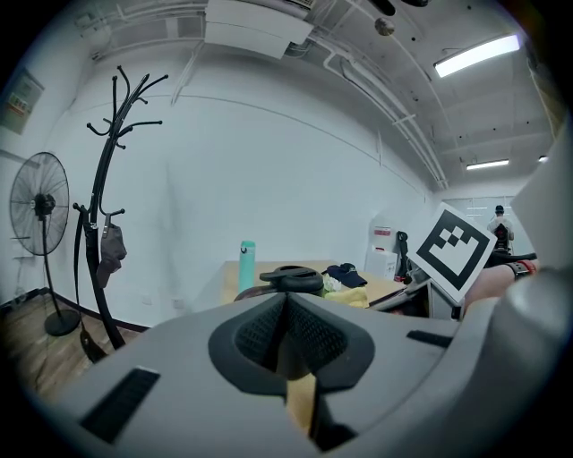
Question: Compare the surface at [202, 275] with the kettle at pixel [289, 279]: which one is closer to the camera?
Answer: Going with the kettle at pixel [289, 279].

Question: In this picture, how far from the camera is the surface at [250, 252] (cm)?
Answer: Depth: 53.2 cm.

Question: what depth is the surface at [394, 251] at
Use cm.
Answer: The depth is 210.7 cm.

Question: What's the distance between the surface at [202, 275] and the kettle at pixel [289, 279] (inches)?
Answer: 40.3 in or so.

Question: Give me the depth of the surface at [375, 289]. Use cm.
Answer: About 64.2 cm.

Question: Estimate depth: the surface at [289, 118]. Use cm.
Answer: Roughly 120.2 cm from the viewpoint.

